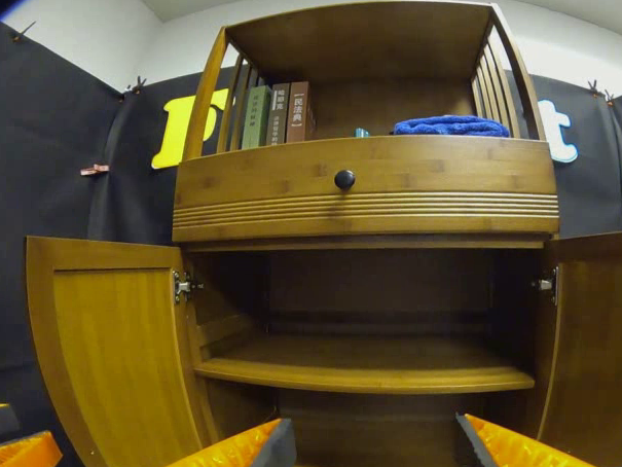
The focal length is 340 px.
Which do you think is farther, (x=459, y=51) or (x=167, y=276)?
(x=459, y=51)

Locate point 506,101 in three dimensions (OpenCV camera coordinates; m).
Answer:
(0.366, -0.316, 0.524)

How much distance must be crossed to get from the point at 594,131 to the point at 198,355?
1.46 m

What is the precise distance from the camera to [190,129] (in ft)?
1.68

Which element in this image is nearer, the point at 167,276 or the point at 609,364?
the point at 609,364

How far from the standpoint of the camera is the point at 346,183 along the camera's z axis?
0.40 m

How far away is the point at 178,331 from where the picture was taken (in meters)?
0.44

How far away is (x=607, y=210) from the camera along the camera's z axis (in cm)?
81.0

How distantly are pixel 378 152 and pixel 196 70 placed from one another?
3.147 ft

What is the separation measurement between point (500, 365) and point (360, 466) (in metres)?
0.40

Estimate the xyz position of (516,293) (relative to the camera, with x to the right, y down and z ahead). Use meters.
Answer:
(0.350, 0.110, 0.475)

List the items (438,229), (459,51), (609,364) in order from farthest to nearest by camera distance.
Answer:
1. (459,51)
2. (438,229)
3. (609,364)

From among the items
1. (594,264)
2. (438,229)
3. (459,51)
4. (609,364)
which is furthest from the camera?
(459,51)

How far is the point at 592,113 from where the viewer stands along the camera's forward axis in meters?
0.86

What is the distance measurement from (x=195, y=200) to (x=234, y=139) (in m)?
0.26

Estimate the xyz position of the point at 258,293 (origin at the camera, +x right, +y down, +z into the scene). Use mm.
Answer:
(-127, 157, 760)

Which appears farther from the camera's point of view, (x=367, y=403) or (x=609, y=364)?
(x=367, y=403)

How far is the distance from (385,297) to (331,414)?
1.278ft

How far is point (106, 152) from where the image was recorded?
96.3 cm

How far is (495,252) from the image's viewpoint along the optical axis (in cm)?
66.0

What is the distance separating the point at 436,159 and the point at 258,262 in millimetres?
506

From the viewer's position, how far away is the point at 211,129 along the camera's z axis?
0.92m

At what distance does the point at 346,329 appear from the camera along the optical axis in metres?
0.76
